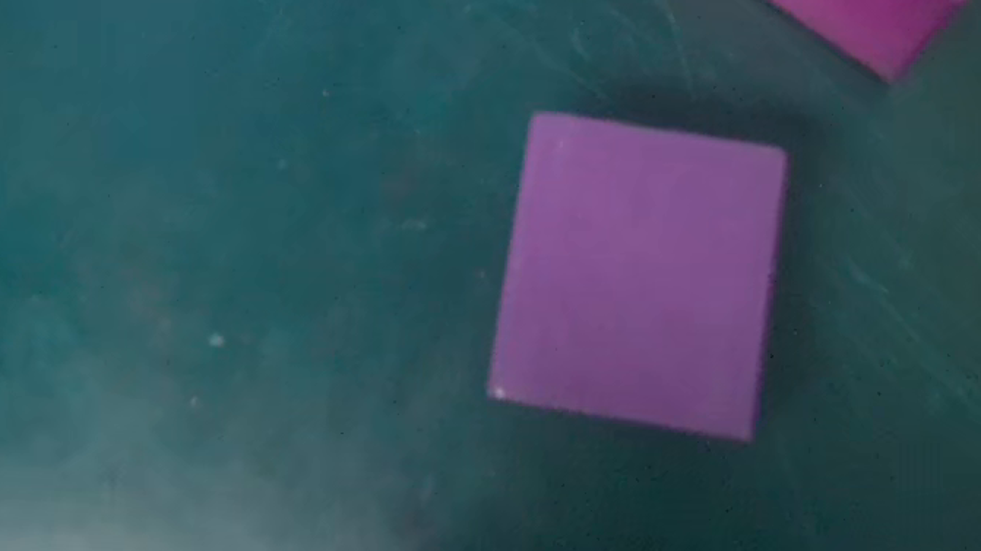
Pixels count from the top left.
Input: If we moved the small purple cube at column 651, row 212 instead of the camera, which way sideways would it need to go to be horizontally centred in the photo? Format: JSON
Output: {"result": "left"}
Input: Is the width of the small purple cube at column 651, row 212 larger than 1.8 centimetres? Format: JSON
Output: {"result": true}
